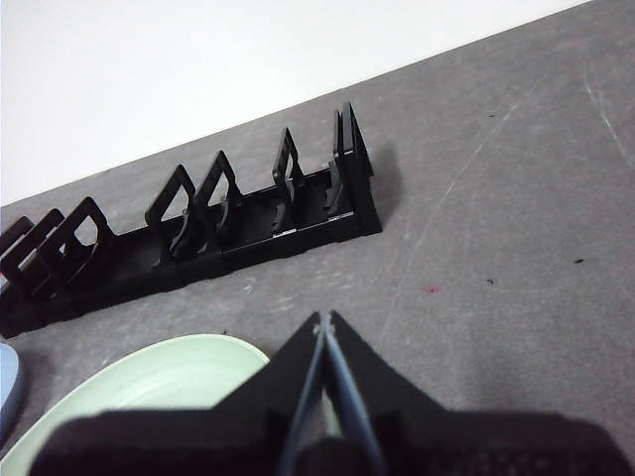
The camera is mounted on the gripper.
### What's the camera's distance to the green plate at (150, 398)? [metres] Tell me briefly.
Around 0.310m.

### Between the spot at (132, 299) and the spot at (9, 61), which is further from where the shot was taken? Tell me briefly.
Farther: the spot at (9, 61)

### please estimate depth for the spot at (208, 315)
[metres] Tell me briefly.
It's about 0.364m away.

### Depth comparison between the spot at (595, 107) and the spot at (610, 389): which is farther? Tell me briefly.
The spot at (595, 107) sits farther back.

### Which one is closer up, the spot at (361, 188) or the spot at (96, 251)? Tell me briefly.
Should be the spot at (361, 188).

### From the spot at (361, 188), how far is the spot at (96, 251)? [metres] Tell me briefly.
approx 0.307m

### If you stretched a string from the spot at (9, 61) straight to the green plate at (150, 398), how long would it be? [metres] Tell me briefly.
The distance is about 0.728m.

